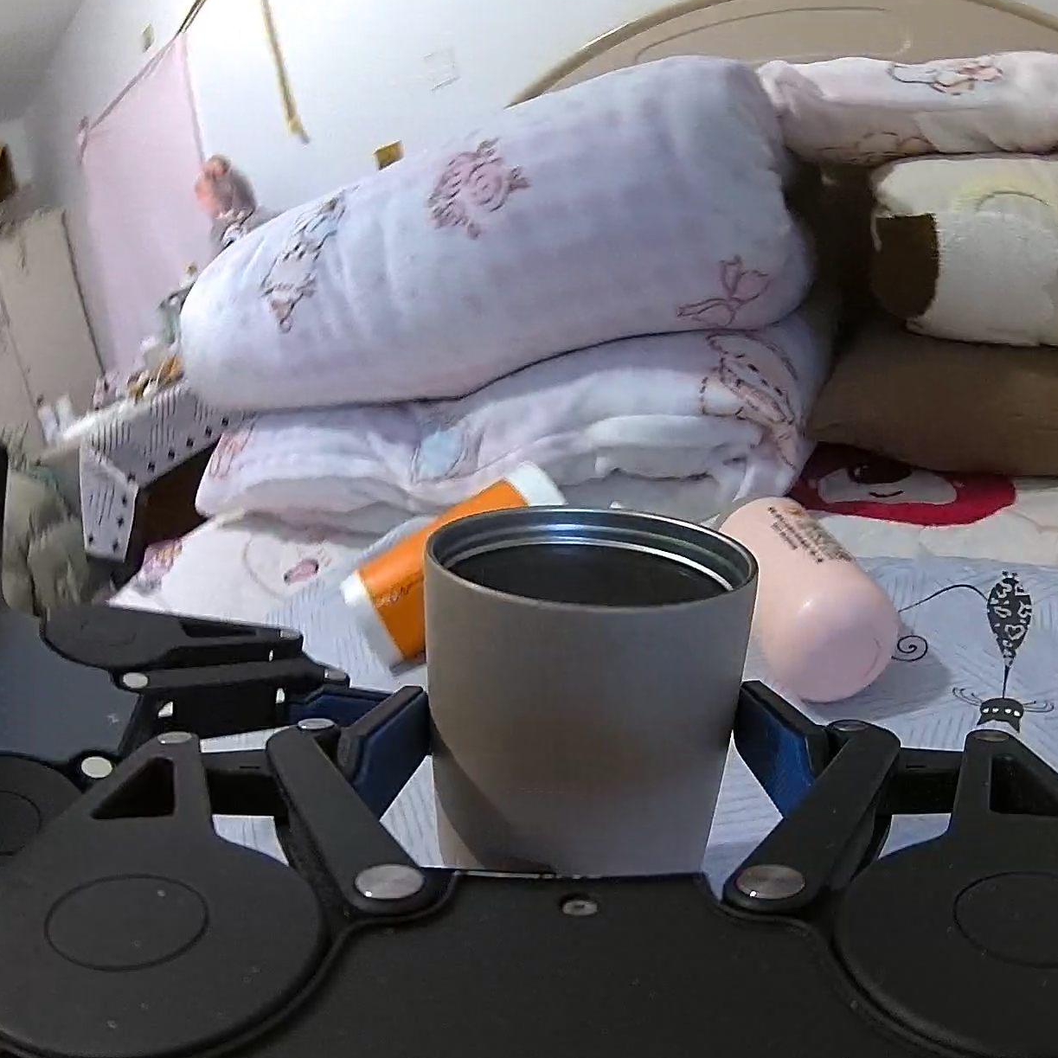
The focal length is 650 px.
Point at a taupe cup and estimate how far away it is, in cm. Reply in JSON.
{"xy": [586, 638], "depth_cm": 9.9}
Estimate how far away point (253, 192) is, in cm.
114.6
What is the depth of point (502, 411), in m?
0.472
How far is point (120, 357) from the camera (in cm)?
195.8
